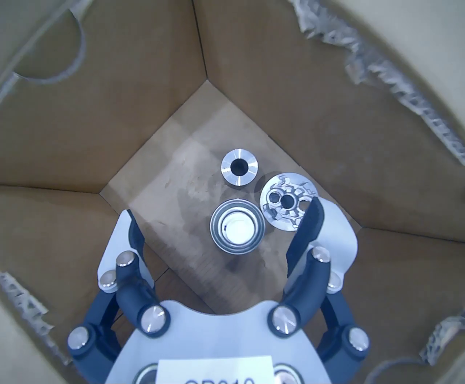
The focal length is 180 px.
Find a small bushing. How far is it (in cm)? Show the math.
Pixel: (239, 167)
Opposite edges: (226, 154), (252, 180)
Span in the image = √((252 - 226)² + (180 - 154)²) = 37 px
Real span ≈ 3.9 cm
Depth = focal length × real span / span in the image = 180 × 3.9 / 37 = 19.0 cm
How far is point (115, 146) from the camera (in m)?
0.20
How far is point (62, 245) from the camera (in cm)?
14.1
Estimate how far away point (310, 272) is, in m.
0.07
